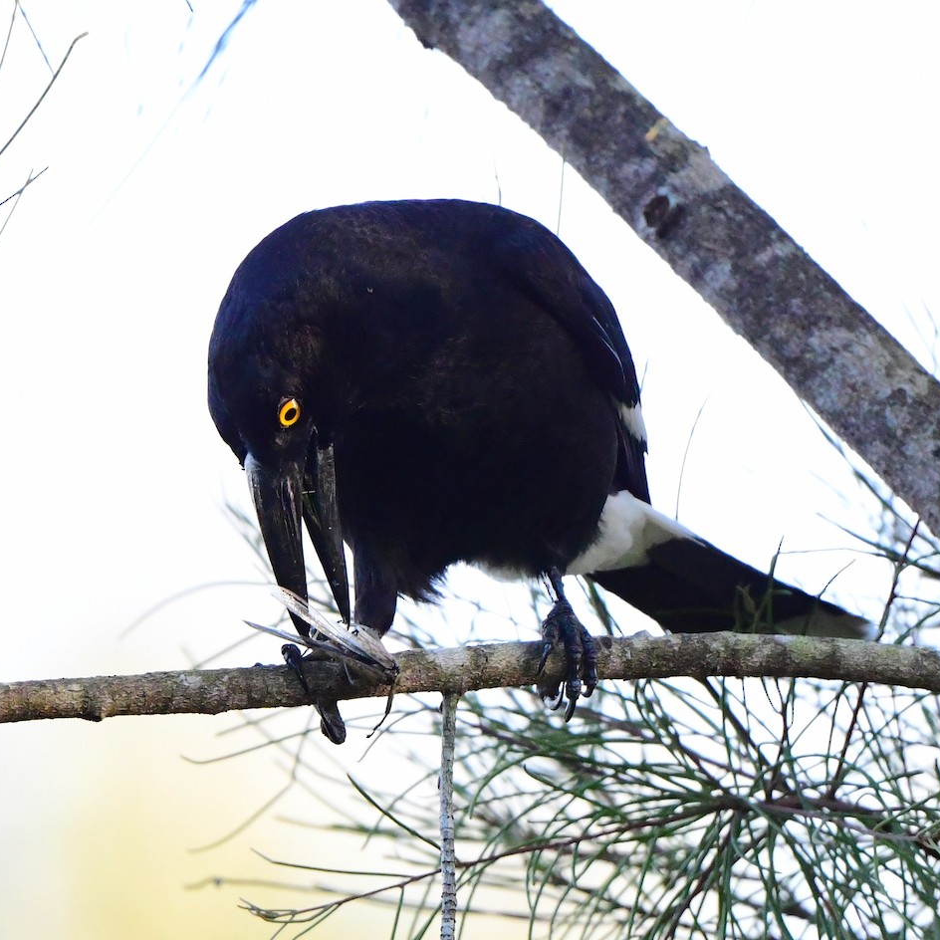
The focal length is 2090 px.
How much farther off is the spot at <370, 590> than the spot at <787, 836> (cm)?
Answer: 16.0 cm.
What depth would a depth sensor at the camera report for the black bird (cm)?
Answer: 67.6 cm.
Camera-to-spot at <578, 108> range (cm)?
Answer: 63.2 cm.
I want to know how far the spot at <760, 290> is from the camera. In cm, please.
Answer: 60.2 cm.
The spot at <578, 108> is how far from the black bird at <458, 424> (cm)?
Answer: 10.8 cm.
